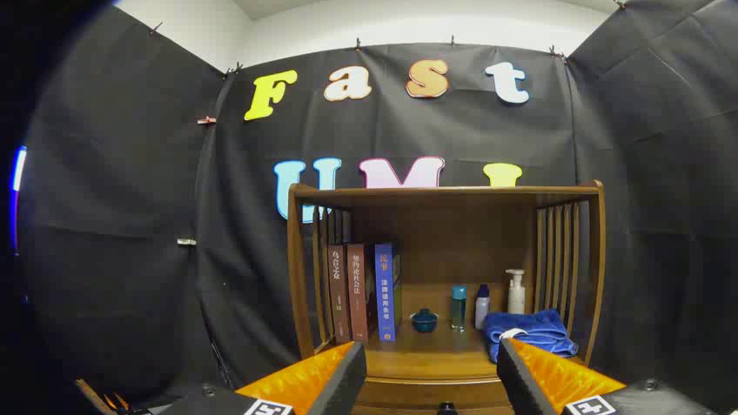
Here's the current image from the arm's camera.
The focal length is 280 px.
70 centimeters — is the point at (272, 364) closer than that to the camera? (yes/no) no
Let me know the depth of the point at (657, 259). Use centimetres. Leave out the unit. 56.0
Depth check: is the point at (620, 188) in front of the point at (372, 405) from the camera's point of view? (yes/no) no
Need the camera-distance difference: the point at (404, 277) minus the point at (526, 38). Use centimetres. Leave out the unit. -38.8
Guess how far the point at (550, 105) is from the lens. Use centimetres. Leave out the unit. 106.2
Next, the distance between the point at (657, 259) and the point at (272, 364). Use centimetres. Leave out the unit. 174.7
